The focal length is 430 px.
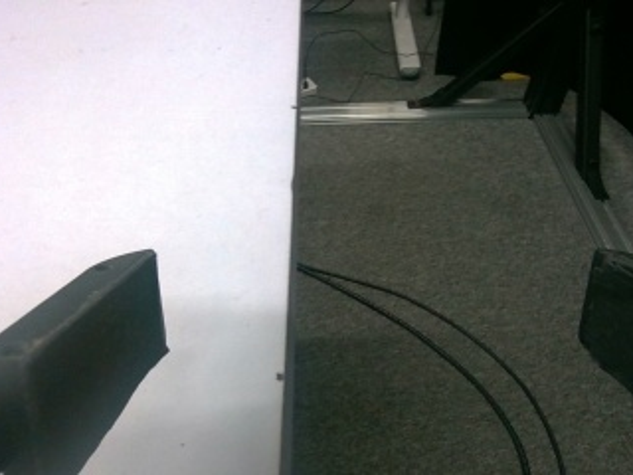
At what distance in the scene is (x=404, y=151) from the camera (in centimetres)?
113.4

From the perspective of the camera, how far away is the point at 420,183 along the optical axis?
1.051m

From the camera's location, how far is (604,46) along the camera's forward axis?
1008 millimetres

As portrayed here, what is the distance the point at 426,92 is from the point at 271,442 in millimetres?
1287

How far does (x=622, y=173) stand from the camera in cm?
102.3

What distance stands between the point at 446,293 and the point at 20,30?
2.501 ft

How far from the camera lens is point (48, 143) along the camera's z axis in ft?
0.638

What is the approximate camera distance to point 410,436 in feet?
2.235

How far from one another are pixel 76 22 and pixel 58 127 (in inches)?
4.84

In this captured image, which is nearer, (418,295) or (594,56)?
(418,295)

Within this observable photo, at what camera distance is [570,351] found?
75.1 centimetres

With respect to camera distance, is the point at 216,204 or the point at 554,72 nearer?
the point at 216,204

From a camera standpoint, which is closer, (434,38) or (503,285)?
(503,285)

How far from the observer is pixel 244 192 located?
0.165 m

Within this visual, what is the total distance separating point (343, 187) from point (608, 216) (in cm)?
61.1

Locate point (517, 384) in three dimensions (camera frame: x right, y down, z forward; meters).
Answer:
(0.343, 0.252, 0.722)

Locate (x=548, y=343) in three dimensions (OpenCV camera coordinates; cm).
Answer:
(42.2, 19.2, 76.3)

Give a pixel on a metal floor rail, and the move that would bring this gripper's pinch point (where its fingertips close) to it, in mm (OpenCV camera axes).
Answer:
(406, 111), offset (248, -370, 1121)
